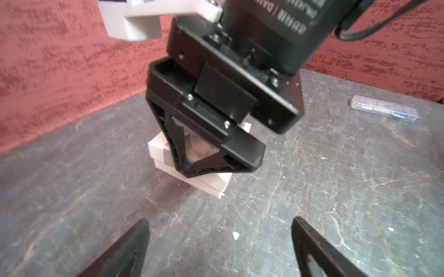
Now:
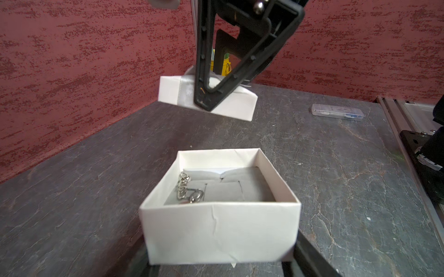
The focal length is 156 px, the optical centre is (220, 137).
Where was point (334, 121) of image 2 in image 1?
[376, 118]
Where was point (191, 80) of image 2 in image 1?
moved
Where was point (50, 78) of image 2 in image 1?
[94, 41]
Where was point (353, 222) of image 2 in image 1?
[370, 228]
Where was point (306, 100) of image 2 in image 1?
[347, 90]
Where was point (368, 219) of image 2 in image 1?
[390, 229]
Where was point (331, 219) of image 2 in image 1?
[346, 219]
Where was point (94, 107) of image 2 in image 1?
[130, 73]
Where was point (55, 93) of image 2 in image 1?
[98, 56]
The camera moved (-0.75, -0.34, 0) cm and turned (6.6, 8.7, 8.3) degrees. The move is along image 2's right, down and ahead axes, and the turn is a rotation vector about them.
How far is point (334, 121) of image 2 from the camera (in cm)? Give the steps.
Match in image 1: (376, 118)
Lens distortion: small
Without the rotation = (376, 118) rotated by (-6.6, -8.7, -8.3) degrees = (331, 119)
Disparity in x = 331 - 334 = -3 px, too small to triangulate
Depth ≈ 44.1 cm
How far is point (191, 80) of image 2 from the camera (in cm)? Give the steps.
Match in image 1: it moved, so can't triangulate
Depth ≈ 12.3 cm
